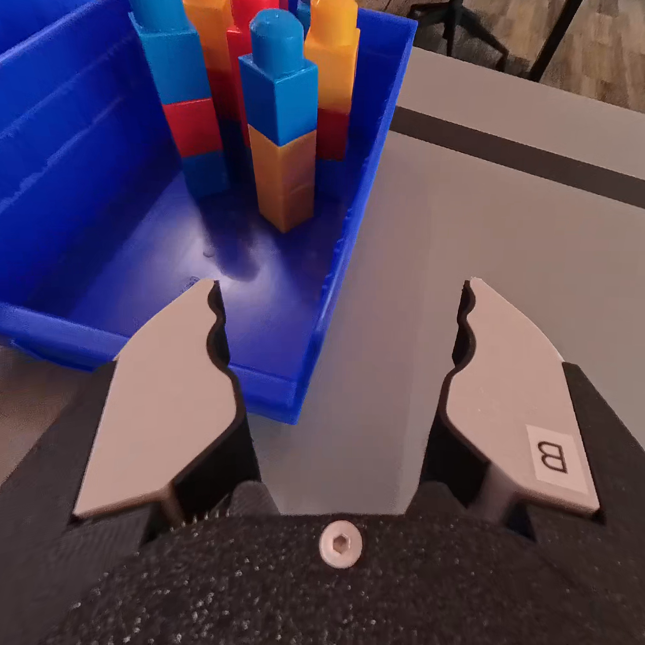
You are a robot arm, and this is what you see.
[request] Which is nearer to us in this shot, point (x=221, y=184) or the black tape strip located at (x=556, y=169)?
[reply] point (x=221, y=184)
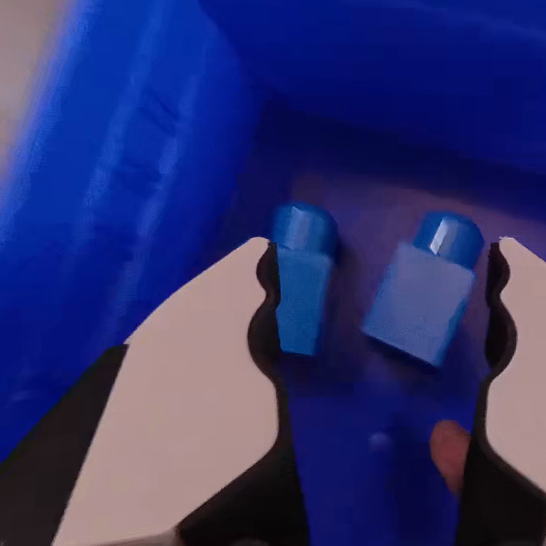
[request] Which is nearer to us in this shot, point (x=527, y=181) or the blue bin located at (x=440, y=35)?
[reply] blue bin located at (x=440, y=35)
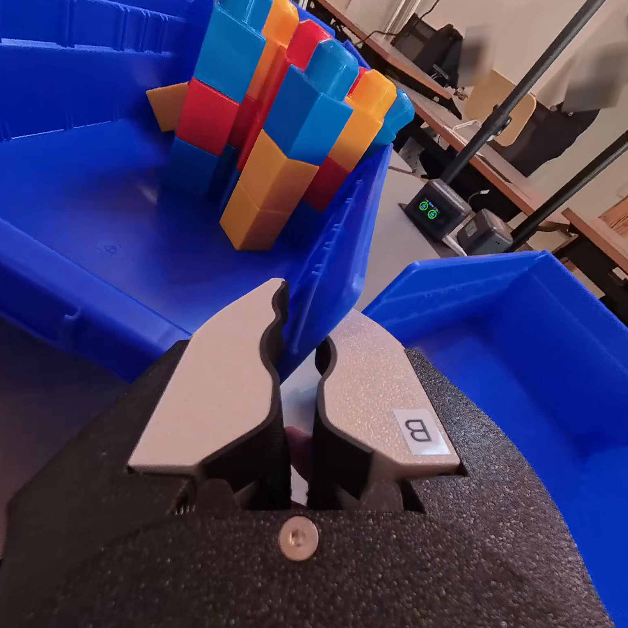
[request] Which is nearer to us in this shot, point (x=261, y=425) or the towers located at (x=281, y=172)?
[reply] point (x=261, y=425)
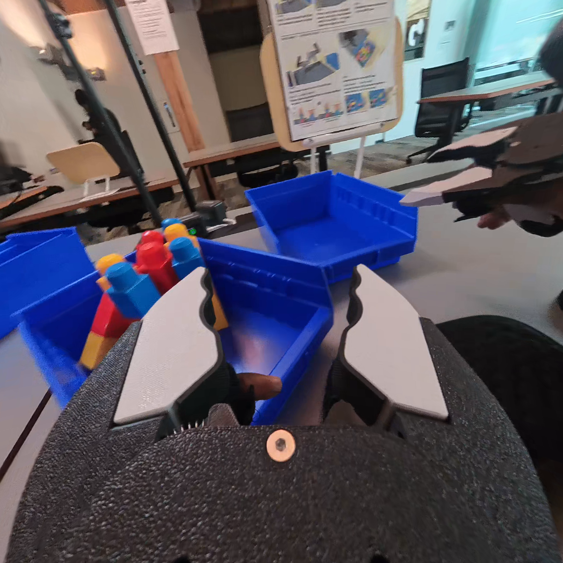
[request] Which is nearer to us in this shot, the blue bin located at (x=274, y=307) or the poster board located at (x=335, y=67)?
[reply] blue bin
